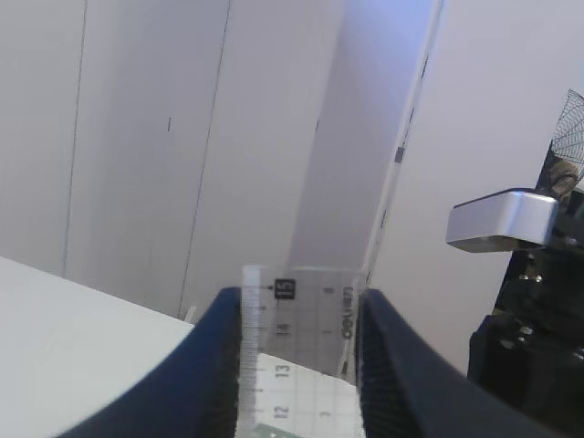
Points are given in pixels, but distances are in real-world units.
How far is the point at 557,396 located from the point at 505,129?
114.7 cm

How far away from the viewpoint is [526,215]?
276 mm

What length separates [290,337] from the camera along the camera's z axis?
112mm

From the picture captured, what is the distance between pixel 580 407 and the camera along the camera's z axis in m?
0.259

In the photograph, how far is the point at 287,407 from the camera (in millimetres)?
113

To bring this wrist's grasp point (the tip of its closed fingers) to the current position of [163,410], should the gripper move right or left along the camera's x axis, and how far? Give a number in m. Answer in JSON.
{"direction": "left", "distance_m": 0.022}

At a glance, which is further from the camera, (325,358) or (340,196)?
(340,196)

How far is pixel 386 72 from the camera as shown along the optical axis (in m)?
1.330

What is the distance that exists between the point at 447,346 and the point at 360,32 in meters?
1.018

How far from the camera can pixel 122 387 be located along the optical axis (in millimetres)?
542

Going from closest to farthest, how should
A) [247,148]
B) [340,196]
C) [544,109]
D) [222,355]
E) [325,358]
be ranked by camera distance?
1. [222,355]
2. [325,358]
3. [544,109]
4. [340,196]
5. [247,148]

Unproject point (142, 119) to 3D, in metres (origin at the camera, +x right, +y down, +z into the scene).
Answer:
(-0.436, -0.247, 1.309)

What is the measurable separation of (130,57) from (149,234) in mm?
577

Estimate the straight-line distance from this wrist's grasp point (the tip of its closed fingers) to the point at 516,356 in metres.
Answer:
0.220

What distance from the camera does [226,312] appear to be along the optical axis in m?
0.102

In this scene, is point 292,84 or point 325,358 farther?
point 292,84

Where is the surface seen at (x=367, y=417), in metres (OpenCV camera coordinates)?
(0.015, 0.043, 0.092)

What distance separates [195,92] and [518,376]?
143.1 cm

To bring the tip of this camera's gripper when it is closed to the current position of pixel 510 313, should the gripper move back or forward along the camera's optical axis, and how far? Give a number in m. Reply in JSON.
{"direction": "forward", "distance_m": 0.175}

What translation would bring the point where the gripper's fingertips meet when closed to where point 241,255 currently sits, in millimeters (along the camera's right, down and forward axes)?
(-202, 168, 1613)

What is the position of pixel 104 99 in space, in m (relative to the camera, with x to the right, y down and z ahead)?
(-0.472, -0.264, 1.132)

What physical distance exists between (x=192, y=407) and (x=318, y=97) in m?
1.550

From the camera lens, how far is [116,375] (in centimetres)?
55.9

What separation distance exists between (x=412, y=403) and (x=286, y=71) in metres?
1.566

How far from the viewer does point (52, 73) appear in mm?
963

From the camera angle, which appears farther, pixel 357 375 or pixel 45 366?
pixel 45 366

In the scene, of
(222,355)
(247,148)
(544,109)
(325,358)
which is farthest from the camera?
(247,148)
